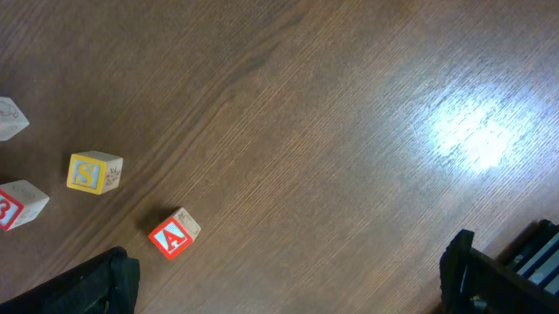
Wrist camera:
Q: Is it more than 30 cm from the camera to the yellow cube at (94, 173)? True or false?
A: False.
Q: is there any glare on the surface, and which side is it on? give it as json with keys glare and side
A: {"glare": true, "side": "right"}
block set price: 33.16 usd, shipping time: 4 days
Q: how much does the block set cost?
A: 33.16 usd
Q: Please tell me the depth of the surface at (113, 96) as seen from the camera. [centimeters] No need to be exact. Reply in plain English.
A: That's 27 cm.
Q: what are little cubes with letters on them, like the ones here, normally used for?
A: kids' play and learning letters
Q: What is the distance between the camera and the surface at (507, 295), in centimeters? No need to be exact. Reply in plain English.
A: Its depth is about 7 cm.
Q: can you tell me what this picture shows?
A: a few wooden letter blocks, including a yellow s and a red a, sit on a brown wood-grain surface, with black gripper parts at the bottom corners.
